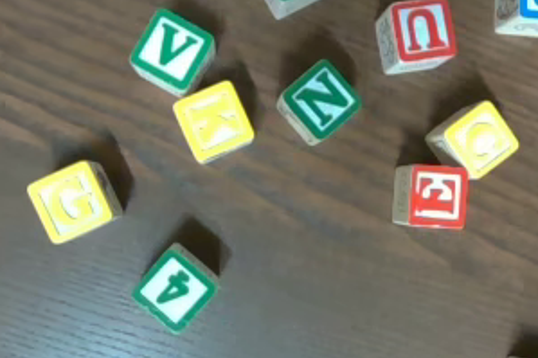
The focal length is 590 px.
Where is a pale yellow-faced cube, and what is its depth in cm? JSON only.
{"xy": [470, 141], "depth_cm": 29.0}
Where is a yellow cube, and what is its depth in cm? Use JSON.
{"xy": [211, 114], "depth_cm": 27.5}
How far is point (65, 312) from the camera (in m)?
0.296
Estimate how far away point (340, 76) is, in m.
0.282
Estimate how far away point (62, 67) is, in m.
0.297
